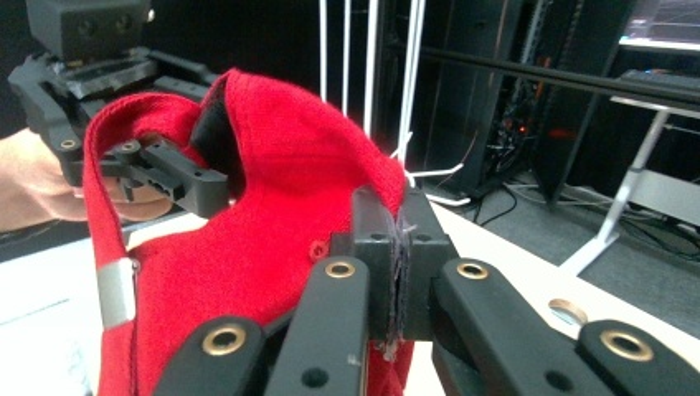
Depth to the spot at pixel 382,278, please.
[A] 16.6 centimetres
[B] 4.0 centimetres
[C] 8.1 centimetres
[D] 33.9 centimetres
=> [C] 8.1 centimetres
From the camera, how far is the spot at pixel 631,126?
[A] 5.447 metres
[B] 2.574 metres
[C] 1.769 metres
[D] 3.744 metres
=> [C] 1.769 metres
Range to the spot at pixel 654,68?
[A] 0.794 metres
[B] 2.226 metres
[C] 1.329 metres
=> [C] 1.329 metres
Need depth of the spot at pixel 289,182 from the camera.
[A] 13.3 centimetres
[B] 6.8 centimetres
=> [A] 13.3 centimetres
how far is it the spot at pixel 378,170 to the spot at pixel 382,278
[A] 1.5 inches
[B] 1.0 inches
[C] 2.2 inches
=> [A] 1.5 inches
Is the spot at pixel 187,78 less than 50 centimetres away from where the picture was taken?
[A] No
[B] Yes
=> [B] Yes
